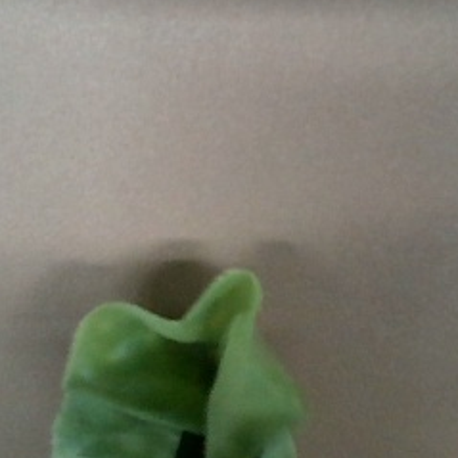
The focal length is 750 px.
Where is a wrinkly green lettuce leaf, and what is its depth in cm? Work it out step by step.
Pixel: (152, 378)
Edges: (54, 432), (287, 376)
Apparent span = √((287 − 54)² + (432 − 376)²) = 240 px
Real span ≈ 4.6 cm
Depth = focal length × real span / apparent span = 750 × 4.6 / 240 = 14.4 cm
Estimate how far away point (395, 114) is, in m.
0.130
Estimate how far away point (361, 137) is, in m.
0.132
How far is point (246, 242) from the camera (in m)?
0.139
